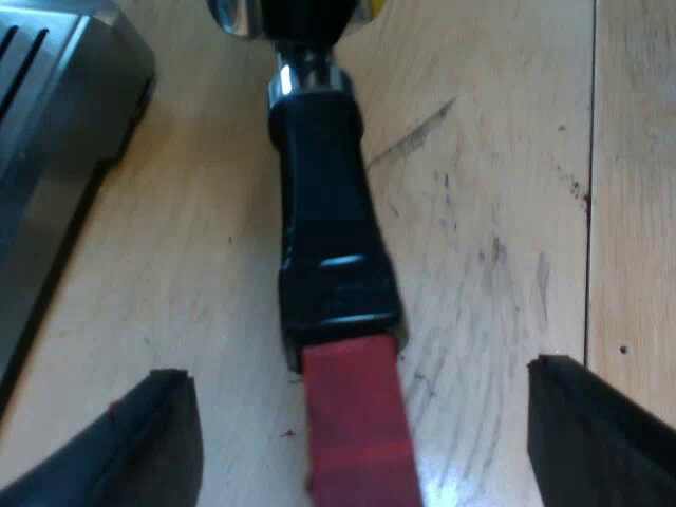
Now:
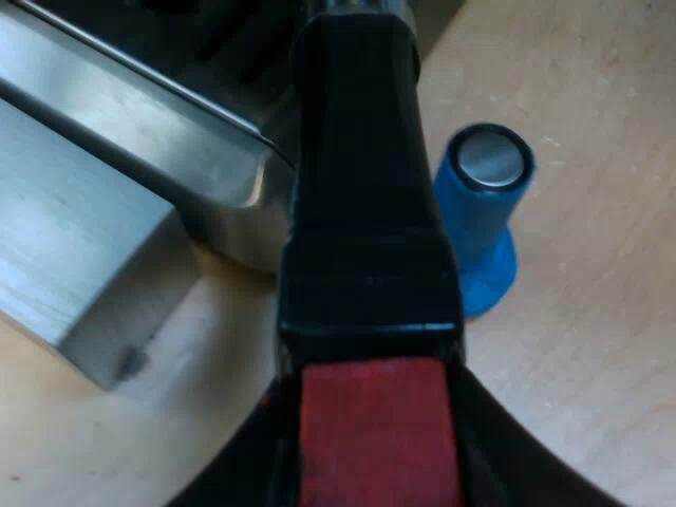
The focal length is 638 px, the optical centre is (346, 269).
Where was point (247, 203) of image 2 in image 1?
out of view
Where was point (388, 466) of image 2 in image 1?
moved
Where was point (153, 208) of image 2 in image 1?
out of view
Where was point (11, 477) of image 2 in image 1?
out of view
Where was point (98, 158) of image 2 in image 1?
out of view
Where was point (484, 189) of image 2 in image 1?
out of view
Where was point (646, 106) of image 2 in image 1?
[234, 348]
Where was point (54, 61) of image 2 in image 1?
out of view
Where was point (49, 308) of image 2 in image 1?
out of view
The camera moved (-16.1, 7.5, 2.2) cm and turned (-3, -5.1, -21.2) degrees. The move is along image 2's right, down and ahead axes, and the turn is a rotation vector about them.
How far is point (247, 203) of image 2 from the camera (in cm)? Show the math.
Match in image 1: out of view, so can't triangulate
Estimated depth ~ 19.0 cm
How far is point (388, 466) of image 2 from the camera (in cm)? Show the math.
Match in image 1: it moved, so can't triangulate
Estimated depth ~ 8.2 cm
